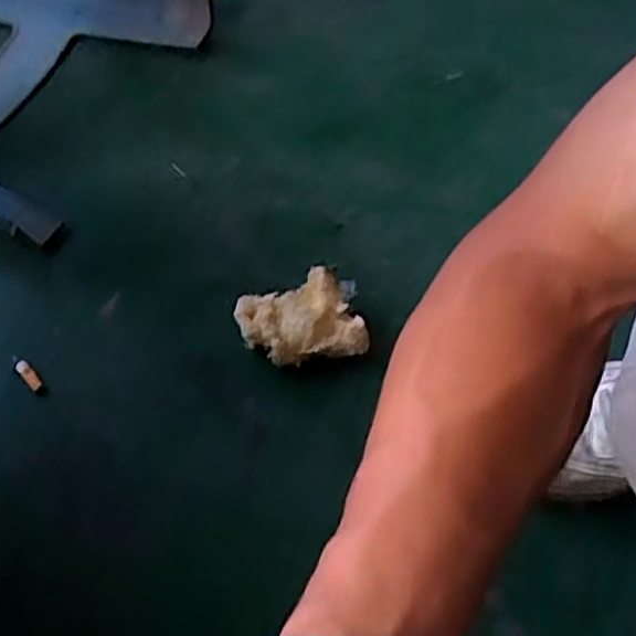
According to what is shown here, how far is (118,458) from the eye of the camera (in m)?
0.576

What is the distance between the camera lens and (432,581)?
0.905ft

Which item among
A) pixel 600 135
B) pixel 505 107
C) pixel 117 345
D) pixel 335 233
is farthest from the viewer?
pixel 505 107

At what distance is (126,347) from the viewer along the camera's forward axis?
0.628 meters

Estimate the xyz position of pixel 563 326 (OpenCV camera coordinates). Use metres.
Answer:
(0.108, 0.004, 0.326)

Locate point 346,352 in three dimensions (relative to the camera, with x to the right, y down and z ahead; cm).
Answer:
(2.4, 3.0, 63.0)

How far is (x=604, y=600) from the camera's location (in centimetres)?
51.4

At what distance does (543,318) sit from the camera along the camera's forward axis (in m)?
0.325

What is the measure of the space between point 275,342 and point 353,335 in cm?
6.7

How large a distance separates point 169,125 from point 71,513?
0.447 metres

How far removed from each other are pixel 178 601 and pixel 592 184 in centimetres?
42.4

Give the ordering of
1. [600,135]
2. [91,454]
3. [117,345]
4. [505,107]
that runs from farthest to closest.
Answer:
[505,107] > [117,345] > [91,454] > [600,135]

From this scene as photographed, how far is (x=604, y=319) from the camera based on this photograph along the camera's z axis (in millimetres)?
337

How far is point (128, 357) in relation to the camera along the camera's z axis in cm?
62.1

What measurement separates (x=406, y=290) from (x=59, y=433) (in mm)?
318

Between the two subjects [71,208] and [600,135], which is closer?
[600,135]

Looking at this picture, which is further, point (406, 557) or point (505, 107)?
point (505, 107)

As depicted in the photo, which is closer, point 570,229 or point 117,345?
point 570,229

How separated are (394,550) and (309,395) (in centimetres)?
34.4

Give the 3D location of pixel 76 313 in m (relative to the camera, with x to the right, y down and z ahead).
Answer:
(-0.222, -0.005, 0.673)

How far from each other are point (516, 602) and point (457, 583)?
0.262 m

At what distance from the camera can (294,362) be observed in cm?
62.5

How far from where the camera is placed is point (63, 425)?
591mm
